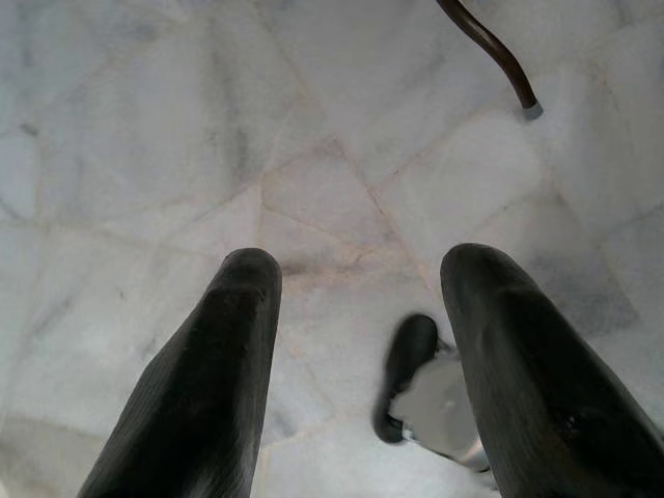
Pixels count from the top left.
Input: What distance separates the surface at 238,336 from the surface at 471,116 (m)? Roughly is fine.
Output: 0.69
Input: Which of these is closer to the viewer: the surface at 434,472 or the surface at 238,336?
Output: surface at 238,336
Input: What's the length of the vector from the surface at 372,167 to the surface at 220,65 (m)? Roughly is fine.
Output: 0.32
